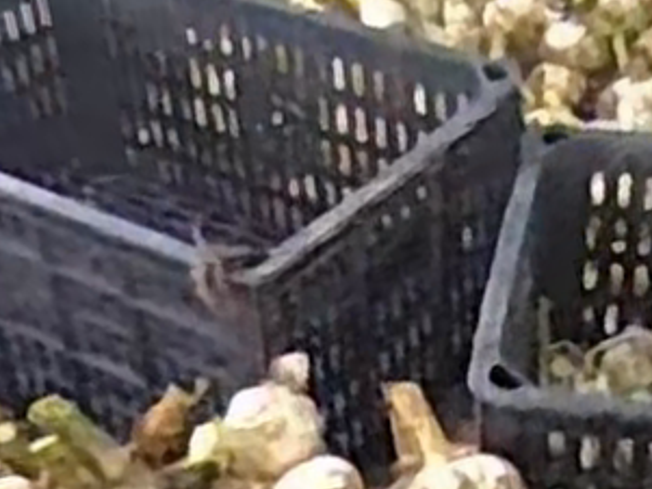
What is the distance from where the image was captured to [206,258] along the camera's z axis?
2.736ft

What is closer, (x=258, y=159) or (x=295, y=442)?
(x=295, y=442)

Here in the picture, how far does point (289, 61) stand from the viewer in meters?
1.083

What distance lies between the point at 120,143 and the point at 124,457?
43.2 cm

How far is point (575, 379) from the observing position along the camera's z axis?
3.154ft

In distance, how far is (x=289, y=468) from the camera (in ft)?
2.736

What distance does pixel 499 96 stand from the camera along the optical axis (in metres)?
0.962

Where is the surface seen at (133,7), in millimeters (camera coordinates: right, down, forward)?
(-136, -168, 1144)

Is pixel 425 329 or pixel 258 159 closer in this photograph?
pixel 425 329

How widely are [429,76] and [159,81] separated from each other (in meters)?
0.253

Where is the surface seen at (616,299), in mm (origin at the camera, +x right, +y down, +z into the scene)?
(189, 35, 1002)

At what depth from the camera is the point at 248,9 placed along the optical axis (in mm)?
1081

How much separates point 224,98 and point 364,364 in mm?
275

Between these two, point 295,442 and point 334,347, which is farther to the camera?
point 334,347

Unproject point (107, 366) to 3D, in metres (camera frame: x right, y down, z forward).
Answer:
(-0.132, 0.075, 0.958)

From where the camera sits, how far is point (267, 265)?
83.8 centimetres

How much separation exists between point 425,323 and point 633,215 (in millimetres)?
148

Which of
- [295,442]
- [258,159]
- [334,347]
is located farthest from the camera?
[258,159]

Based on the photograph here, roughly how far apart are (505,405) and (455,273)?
0.768 ft

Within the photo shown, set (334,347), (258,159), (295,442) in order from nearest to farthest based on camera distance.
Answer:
(295,442)
(334,347)
(258,159)

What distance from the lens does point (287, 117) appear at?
1115 millimetres

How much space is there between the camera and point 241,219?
119.8cm

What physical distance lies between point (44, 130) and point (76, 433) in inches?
15.27
